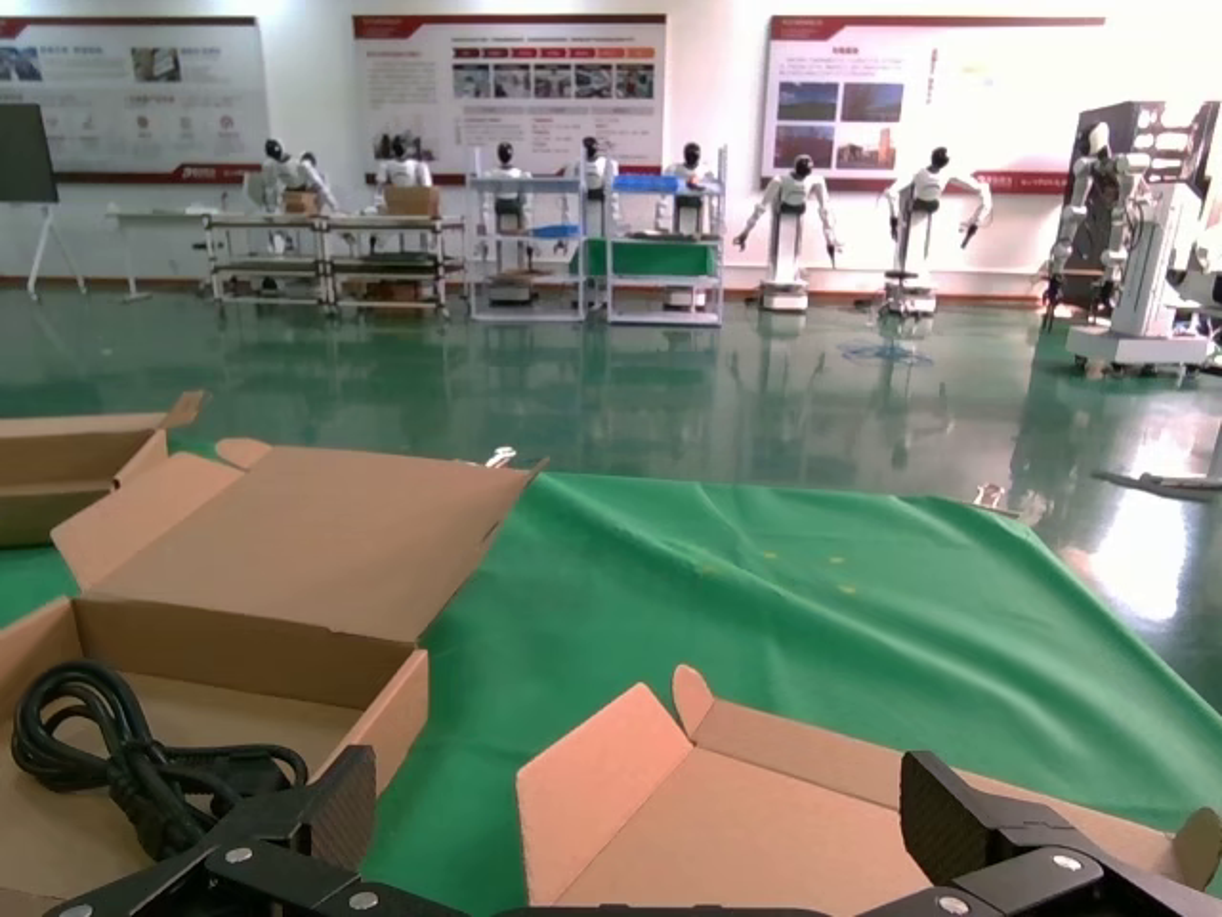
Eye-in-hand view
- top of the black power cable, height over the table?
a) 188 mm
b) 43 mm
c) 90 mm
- b) 43 mm
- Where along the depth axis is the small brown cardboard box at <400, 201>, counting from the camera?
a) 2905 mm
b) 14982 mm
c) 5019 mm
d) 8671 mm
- c) 5019 mm
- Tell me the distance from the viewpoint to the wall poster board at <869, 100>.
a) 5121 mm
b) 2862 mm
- a) 5121 mm
